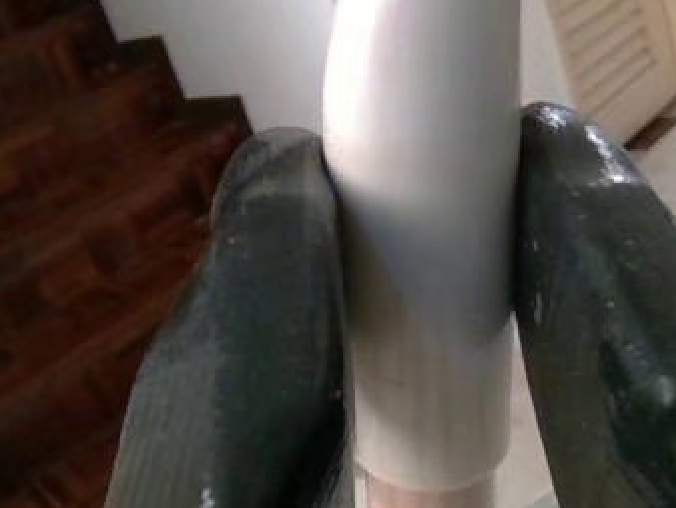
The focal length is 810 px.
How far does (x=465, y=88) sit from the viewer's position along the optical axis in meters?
0.075

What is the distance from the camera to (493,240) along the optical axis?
84 mm

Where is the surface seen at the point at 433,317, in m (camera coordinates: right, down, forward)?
(0.010, 0.007, 0.088)

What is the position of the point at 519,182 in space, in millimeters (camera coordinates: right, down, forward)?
(19, -8, 85)

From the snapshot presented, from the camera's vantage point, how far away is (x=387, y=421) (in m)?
0.099

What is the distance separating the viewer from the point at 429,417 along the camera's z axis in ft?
0.321

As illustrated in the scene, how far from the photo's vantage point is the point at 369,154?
0.079 metres

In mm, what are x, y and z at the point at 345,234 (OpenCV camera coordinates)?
(1, -2, 85)

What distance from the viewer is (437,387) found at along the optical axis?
9.4cm

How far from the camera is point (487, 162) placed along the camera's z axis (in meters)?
0.080

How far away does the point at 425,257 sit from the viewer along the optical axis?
8.3 centimetres

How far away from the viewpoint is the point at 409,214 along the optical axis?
0.265 ft

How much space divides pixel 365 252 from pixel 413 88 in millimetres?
19
